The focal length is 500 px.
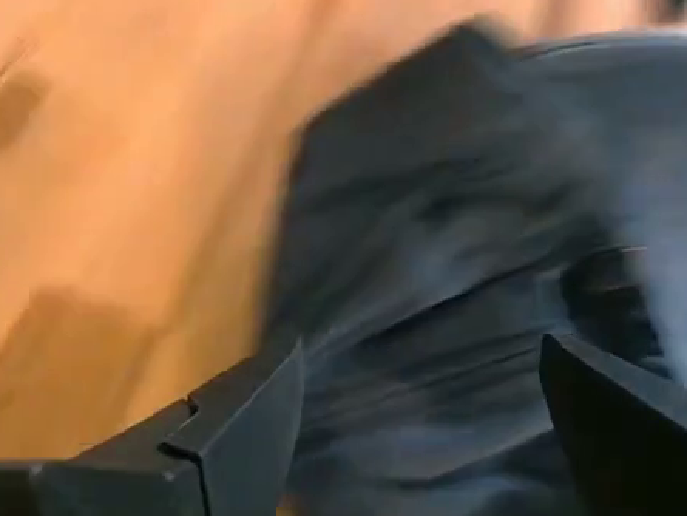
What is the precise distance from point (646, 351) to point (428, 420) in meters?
0.091

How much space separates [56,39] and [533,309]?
19.7 cm

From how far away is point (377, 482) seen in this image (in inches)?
6.10

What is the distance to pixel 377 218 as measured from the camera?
0.180 metres

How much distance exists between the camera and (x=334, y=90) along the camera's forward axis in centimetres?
20.2

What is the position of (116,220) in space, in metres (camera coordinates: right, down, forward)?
(-0.073, -0.012, 0.169)

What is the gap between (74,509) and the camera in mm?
39

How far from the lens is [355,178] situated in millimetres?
184

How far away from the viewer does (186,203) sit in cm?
17.5

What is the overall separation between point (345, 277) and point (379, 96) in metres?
0.074

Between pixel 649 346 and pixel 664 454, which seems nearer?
pixel 664 454

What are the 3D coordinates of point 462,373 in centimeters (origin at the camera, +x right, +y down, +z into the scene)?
(4.1, 4.0, 17.0)

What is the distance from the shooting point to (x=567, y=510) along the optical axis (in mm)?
159

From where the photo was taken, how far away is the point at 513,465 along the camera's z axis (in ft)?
0.539

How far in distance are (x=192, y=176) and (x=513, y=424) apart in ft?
0.457

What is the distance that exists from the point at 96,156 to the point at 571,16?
22.9 cm

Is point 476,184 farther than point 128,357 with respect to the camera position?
Yes

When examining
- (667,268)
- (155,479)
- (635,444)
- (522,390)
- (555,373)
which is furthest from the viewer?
(667,268)

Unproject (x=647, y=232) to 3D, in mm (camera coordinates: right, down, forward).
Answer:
(128, -11, 200)

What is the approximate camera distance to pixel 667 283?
195 millimetres

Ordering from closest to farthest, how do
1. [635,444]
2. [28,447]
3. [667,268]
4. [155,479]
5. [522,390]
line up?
[155,479] → [635,444] → [28,447] → [522,390] → [667,268]

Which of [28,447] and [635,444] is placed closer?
[635,444]

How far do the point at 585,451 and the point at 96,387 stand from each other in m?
0.133
